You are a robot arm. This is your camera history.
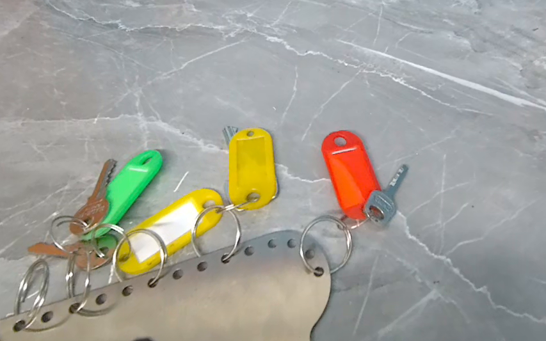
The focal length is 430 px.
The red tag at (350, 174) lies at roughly 21.0 cm from the camera.
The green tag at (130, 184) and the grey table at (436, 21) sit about 20.8 cm from each other.
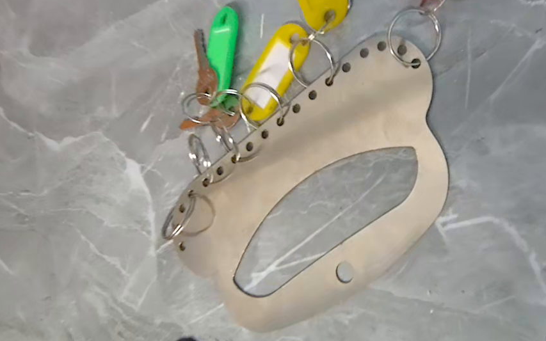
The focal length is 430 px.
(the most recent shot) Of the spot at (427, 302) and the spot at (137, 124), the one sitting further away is the spot at (137, 124).
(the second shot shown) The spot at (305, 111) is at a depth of 20.3 cm.
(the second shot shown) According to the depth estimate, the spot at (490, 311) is 15.5 cm from the camera.
